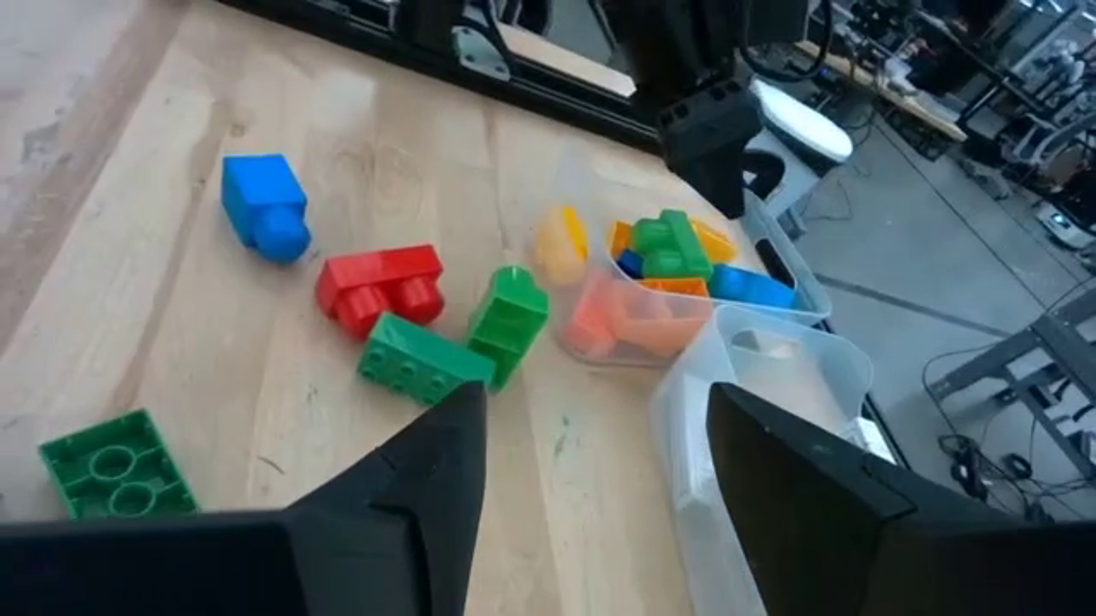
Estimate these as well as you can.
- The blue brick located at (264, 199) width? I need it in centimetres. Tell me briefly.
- The blue brick located at (264, 199): about 4.3 cm.
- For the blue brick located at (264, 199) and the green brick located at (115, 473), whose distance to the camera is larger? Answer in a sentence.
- I'd go with the blue brick.
